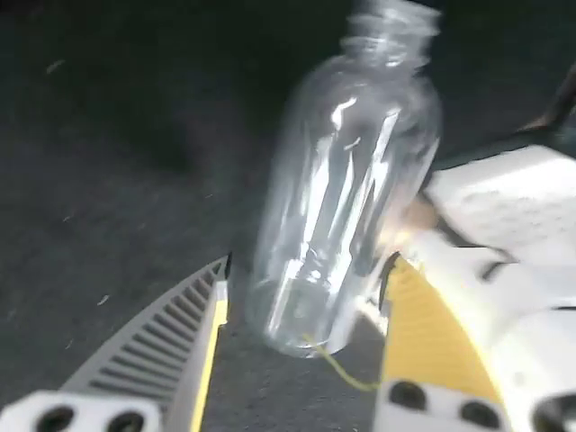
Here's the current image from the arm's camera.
the surface at (248, 242) depth (millimeters) = 164
the surface at (472, 225) depth (millimeters) = 171
the surface at (42, 180) depth (millimeters) = 137
the surface at (424, 28) depth (millimeters) = 139
